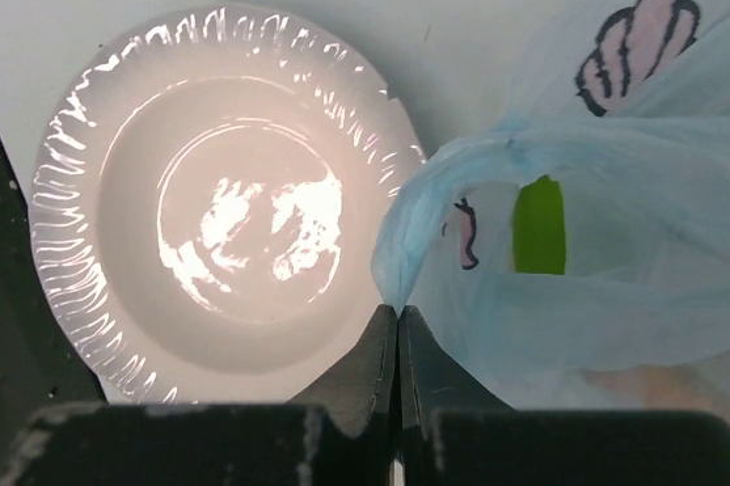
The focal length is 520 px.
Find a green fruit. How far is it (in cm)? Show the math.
Position in the image: (540, 225)
Edges: (511, 225), (564, 225)
Apparent span = 564 - 511 = 53 px
True span ≈ 2.6 cm
Distance from the camera = focal length * true span / apparent span = 520 * 2.6 / 53 = 25.5 cm
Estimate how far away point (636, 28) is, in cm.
24.0
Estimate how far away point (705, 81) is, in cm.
23.2
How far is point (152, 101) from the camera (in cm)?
25.9
